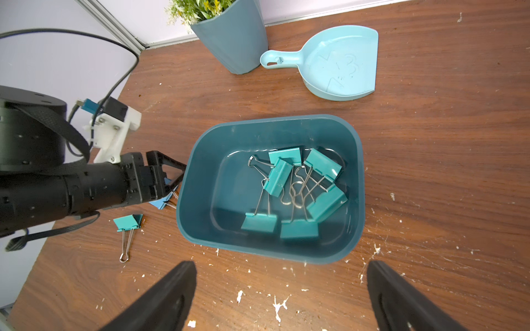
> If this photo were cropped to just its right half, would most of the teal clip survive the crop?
No
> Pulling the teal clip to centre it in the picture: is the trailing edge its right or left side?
Left
